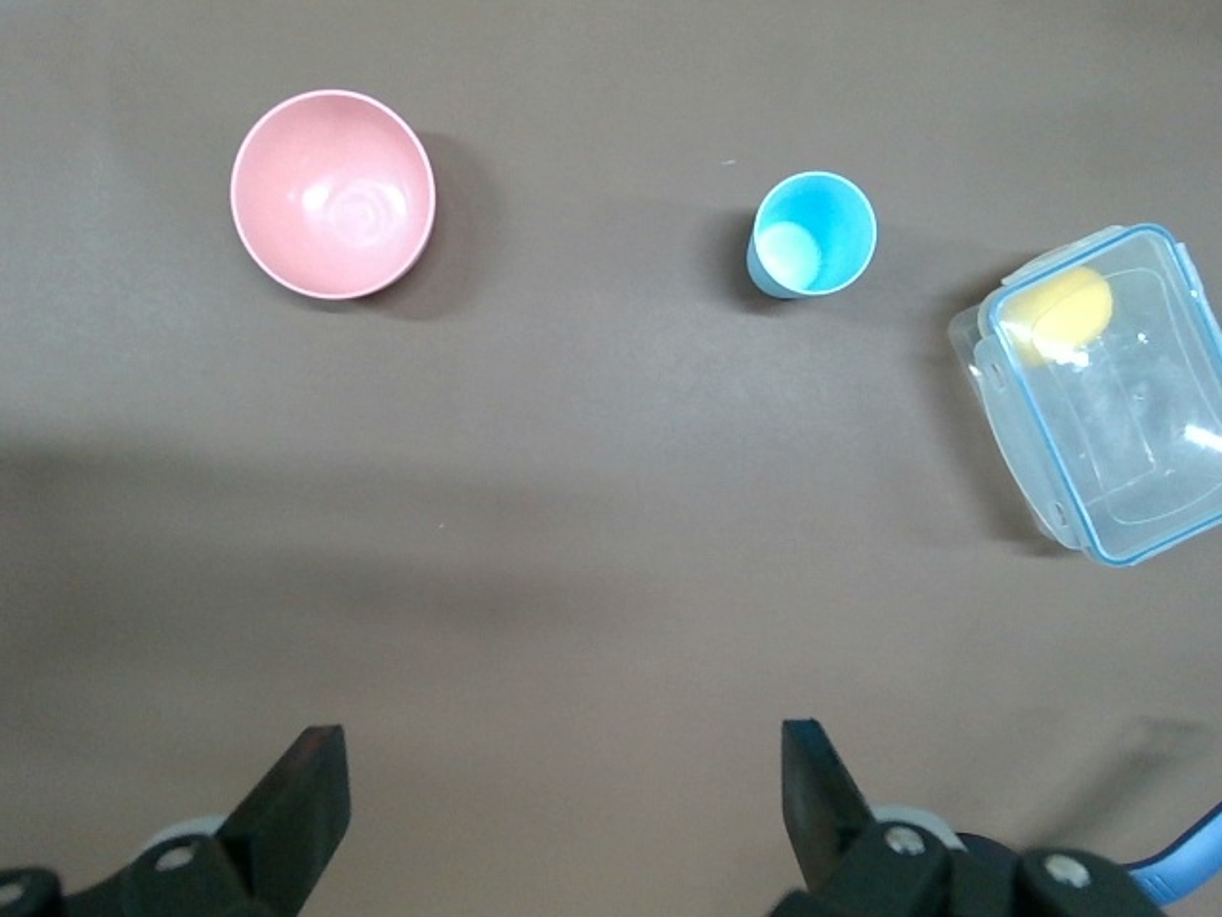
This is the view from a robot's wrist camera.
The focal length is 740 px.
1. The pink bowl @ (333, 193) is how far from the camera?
Its depth is about 20.6 in.
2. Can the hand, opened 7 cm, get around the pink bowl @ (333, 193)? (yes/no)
No
